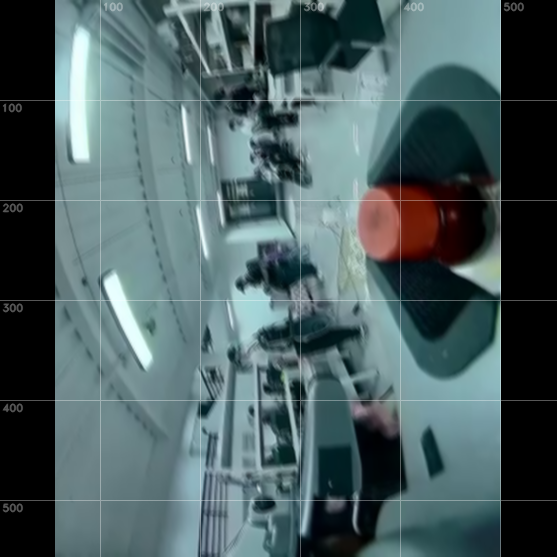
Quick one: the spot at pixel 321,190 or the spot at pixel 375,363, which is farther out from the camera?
spot at pixel 321,190
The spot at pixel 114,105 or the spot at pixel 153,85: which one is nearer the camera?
spot at pixel 114,105
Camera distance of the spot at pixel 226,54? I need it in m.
1.99
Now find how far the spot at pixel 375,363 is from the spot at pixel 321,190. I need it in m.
2.77
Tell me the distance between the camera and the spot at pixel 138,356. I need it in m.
2.00
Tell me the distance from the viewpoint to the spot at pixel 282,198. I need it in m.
5.72
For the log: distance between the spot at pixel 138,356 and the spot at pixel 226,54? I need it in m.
4.41
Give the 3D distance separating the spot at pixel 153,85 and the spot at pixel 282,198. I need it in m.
4.32
